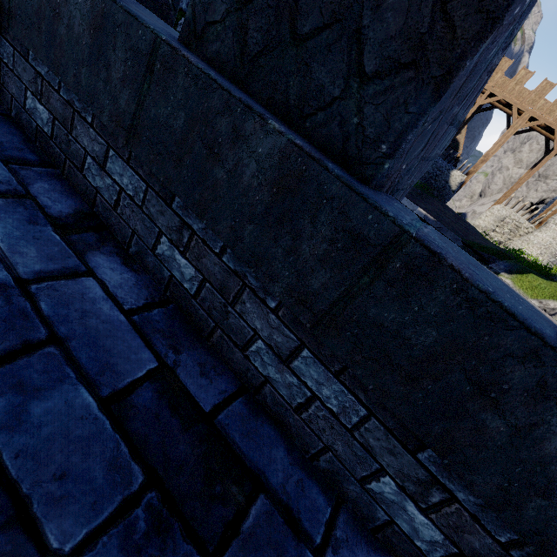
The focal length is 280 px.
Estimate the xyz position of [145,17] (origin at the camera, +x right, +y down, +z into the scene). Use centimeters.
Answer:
(-69, -136, 146)

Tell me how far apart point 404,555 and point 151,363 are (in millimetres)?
1333

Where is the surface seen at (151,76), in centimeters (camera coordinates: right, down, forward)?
(-58, -93, 128)

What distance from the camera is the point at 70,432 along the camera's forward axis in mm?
901

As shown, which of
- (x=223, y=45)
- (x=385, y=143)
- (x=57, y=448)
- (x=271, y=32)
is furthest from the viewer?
(x=223, y=45)

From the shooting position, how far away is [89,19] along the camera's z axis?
1407 mm

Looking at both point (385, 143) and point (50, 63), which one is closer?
point (385, 143)

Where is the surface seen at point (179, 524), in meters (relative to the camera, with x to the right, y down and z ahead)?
(-0.32, 0.78, 0.89)

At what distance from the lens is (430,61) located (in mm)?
992

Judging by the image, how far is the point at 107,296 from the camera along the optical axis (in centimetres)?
137

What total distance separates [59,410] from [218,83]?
4.38 ft

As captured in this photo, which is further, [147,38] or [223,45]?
[223,45]

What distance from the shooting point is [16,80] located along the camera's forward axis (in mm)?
1892

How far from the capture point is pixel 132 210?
156cm

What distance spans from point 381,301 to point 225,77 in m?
1.33

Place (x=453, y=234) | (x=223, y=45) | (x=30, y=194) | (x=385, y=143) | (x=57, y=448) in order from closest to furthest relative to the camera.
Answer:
1. (x=57, y=448)
2. (x=385, y=143)
3. (x=223, y=45)
4. (x=30, y=194)
5. (x=453, y=234)

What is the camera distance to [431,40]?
979 millimetres

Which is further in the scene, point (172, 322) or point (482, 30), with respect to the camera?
point (172, 322)

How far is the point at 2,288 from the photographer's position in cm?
112

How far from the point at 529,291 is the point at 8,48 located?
1942cm

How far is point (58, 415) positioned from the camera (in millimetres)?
919

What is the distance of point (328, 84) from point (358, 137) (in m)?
0.26

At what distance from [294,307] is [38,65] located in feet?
7.19
